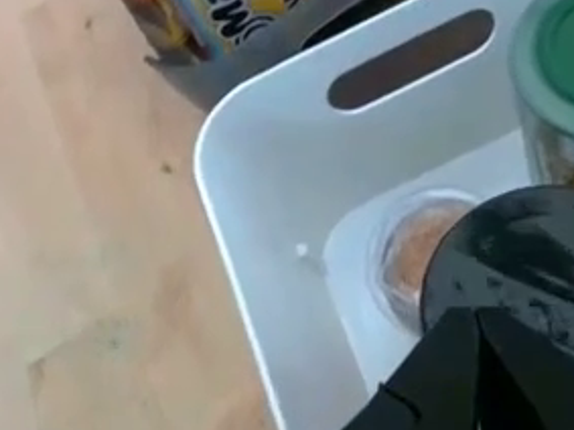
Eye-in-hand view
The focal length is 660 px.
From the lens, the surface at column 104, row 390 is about 0.22m away.
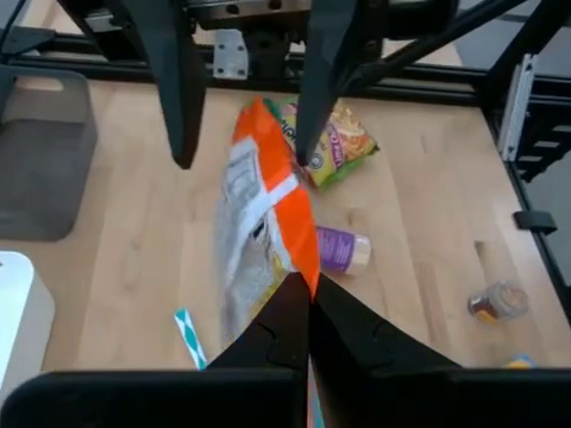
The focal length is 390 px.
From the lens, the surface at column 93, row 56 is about 0.56m away.
